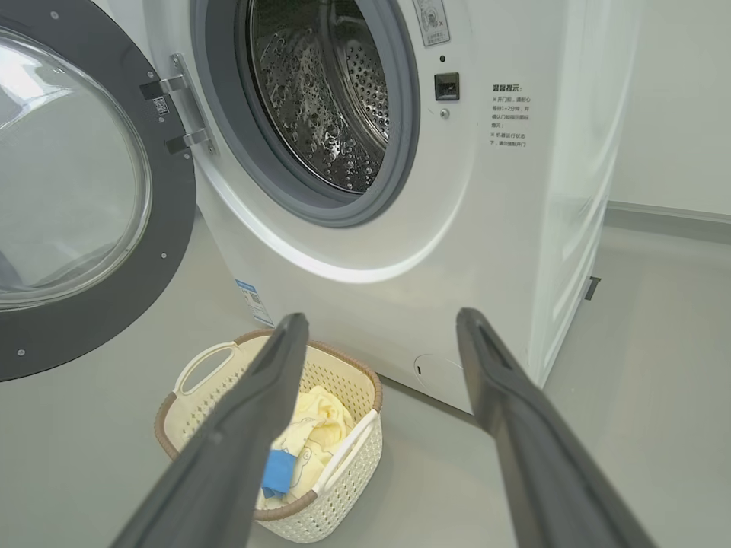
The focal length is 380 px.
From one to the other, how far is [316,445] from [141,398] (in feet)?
1.584

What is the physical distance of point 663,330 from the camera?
629mm

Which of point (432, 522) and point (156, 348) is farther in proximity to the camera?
point (156, 348)

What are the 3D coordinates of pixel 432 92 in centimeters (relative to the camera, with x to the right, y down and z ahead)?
(5.9, -16.0, 32.7)

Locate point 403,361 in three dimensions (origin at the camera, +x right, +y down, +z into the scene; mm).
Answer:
(58, 135, 576)

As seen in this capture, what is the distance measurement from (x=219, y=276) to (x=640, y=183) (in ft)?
3.561

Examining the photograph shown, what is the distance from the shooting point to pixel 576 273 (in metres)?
0.532

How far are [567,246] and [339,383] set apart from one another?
36.7cm

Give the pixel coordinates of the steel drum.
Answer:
[324,92]

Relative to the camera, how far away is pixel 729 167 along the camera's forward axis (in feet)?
2.286

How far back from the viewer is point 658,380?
1.823 ft

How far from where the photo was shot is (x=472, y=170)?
327 millimetres

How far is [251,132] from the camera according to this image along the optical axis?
52.8 centimetres

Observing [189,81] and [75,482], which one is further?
[75,482]

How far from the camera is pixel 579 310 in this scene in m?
0.706

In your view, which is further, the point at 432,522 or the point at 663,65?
the point at 663,65

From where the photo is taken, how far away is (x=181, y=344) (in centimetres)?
86.2

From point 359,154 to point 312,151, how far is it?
0.214 feet
